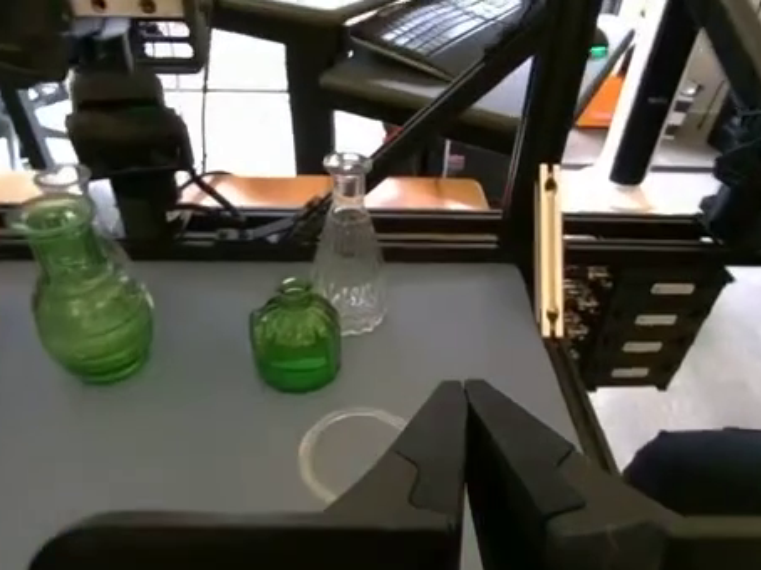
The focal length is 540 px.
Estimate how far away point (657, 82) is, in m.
1.713
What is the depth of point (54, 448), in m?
0.359
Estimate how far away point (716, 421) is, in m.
1.458
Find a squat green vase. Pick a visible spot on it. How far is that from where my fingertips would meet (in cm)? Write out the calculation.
Where the fingertips would meet: pixel (459, 402), depth ~ 11.0 cm
Squat green vase: pixel (93, 309), depth ~ 36.4 cm
Ahead = object depth - fingertip depth = 36.4 - 11.0 = 25.4 cm
Right of the fingertips ~ -22.3 cm
Down from the fingertips ~ -1.8 cm
Total distance = sqrt(ahead**2 + right**2 + down**2) = sqrt(25.4**2 + (-22.3)**2 + (-1.8)**2) = 33.8 cm
